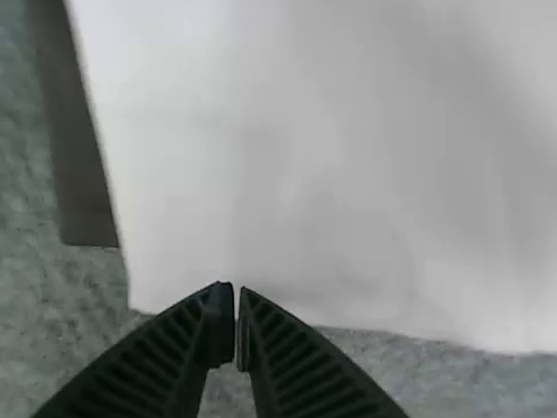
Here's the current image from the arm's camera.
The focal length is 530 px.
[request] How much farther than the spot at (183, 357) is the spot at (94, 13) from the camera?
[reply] ~3.1 centimetres
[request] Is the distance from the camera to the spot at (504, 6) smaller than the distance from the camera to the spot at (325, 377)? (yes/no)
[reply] no
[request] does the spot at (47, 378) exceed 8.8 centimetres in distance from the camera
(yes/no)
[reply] yes
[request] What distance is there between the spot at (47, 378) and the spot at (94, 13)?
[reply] ~14.3 centimetres
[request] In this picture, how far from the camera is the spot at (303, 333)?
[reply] ~11.2 centimetres
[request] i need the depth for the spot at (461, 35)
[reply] ~13.0 centimetres
